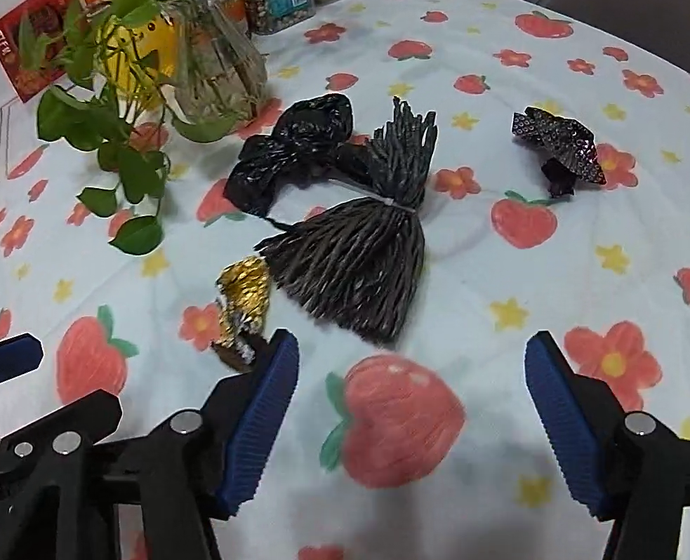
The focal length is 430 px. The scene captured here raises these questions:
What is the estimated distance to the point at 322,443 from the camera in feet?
0.757

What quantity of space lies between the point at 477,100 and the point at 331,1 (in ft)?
1.087

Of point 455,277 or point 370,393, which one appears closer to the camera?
point 370,393

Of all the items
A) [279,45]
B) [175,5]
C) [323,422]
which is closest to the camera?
[323,422]

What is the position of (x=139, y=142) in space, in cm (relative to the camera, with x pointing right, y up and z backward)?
(-22.3, 13.7, -40.5)

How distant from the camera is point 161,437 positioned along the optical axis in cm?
8.3

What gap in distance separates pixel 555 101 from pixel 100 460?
0.428m

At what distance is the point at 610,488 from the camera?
6.3 cm

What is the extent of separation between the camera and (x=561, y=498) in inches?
7.44

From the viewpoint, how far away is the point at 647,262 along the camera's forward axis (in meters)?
0.250

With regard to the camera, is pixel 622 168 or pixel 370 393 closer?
pixel 370 393

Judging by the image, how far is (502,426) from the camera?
218 mm

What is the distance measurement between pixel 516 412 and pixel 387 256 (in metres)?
0.119

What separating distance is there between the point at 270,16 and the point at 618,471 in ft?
1.922

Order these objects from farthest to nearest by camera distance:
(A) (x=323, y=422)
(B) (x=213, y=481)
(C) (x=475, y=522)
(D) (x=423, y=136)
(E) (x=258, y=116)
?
1. (E) (x=258, y=116)
2. (D) (x=423, y=136)
3. (A) (x=323, y=422)
4. (C) (x=475, y=522)
5. (B) (x=213, y=481)

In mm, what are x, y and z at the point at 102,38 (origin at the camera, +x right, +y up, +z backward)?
(-194, 172, -253)

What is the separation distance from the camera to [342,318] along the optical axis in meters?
0.260

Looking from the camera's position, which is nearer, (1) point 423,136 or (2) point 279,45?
(1) point 423,136

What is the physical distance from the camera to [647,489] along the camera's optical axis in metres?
0.056

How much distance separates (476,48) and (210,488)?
48.7 cm

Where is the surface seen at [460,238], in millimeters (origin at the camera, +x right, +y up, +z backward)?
(79, 28, -287)

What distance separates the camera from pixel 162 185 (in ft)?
0.983

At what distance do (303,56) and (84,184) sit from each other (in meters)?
0.288
